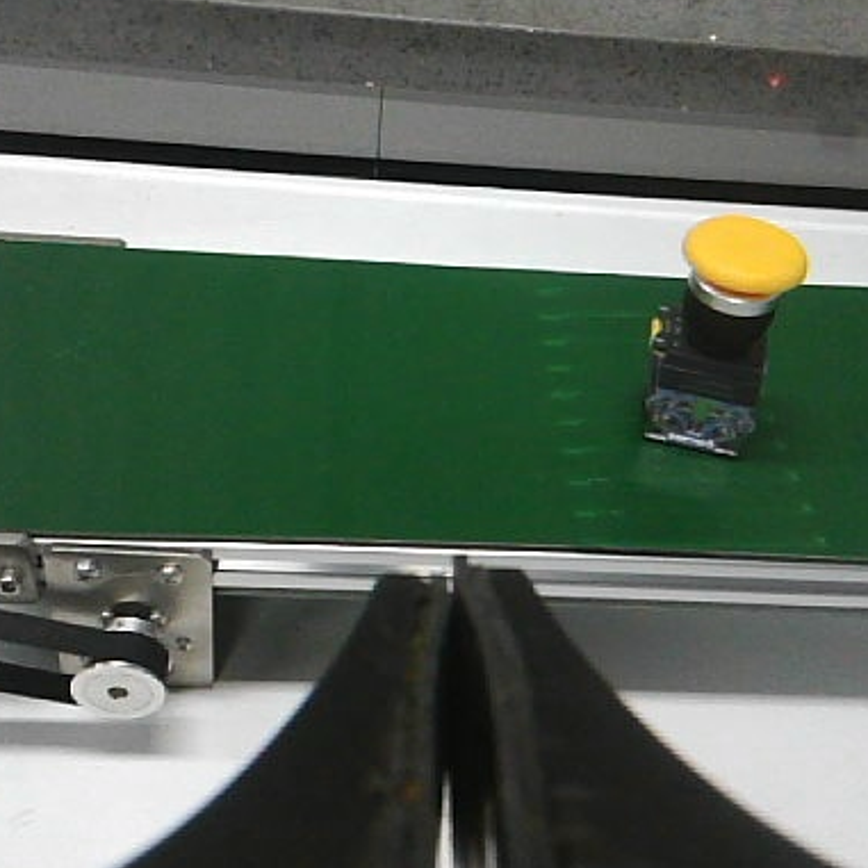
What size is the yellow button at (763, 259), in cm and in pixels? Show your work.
Physical span ≈ 3.7 cm
Endpoints: (684, 243), (807, 268)
Span in pixels = √((807 - 684)² + (268 - 243)²) = 126 px
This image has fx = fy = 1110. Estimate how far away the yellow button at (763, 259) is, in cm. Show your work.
Depth = focal length × physical span / span in pixels = 1110 × 3.7 / 126 = 32.6 cm
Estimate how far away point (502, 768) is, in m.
0.081
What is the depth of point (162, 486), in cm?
35.2
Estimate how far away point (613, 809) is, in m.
0.072
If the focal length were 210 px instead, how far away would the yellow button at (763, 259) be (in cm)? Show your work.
Depth = focal length × physical span / span in pixels = 210 × 3.7 / 126 = 6.2 cm
